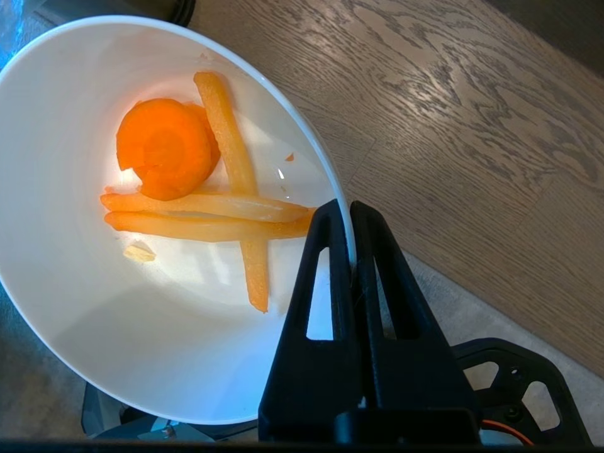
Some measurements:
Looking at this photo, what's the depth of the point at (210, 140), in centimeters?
14.1
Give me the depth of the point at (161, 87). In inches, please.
5.3
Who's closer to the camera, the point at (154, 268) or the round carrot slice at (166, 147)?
round carrot slice at (166, 147)
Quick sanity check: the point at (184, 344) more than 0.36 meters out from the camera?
no
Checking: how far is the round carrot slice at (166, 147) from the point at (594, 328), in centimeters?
89.4
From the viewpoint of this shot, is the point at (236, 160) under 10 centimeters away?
no
